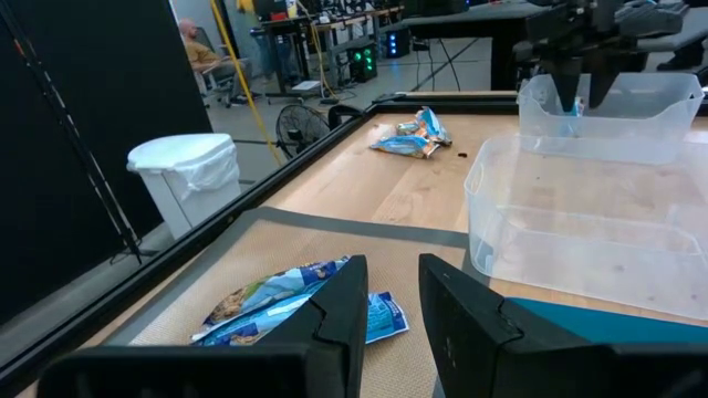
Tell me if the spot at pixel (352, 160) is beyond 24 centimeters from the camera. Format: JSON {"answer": true}
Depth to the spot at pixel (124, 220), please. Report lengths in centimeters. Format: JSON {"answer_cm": 193.9}
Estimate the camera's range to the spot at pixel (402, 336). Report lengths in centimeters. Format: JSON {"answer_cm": 27.8}
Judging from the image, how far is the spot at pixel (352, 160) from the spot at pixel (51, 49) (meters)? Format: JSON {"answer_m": 1.768}
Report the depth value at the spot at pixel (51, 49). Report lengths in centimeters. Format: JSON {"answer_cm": 156.3}
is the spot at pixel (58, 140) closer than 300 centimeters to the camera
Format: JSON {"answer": true}
